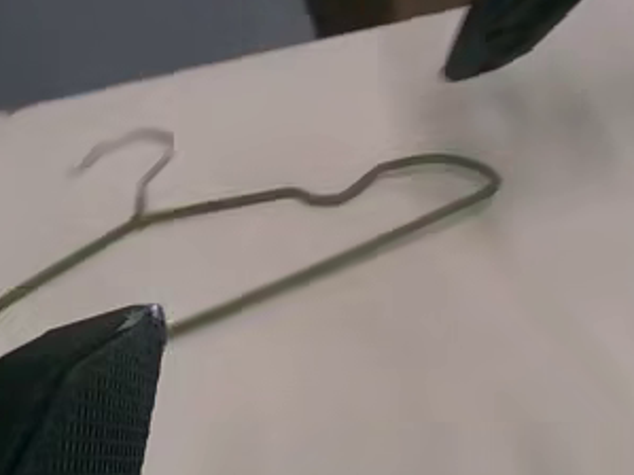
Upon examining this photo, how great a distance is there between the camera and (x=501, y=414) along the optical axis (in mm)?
238

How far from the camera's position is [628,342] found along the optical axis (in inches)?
9.70

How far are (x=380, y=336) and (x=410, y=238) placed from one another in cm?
5.2

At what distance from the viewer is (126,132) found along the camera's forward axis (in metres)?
0.469

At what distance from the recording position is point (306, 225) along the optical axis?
0.343 metres

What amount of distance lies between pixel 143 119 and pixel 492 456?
1.032 feet

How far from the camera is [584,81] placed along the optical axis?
373mm

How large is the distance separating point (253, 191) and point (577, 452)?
7.92 inches

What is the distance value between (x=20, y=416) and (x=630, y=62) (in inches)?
14.17

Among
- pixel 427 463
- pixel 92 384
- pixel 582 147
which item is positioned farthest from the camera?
pixel 582 147

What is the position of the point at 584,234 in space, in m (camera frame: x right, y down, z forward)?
(0.095, -0.001, 0.291)

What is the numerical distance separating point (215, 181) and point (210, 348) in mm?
116

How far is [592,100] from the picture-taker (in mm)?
358

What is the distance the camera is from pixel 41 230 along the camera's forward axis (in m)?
0.407

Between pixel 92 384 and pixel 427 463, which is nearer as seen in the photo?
pixel 92 384

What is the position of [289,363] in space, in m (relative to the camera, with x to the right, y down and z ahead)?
(-0.009, 0.043, 0.281)

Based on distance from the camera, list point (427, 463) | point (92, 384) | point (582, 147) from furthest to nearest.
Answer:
point (582, 147), point (427, 463), point (92, 384)

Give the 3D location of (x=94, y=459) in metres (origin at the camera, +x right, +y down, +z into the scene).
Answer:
(-0.021, 0.022, 0.082)

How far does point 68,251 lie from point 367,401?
0.604ft

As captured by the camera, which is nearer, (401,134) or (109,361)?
(109,361)

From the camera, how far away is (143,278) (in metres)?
0.348

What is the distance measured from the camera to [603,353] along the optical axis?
246 millimetres

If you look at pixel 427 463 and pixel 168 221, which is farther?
pixel 168 221
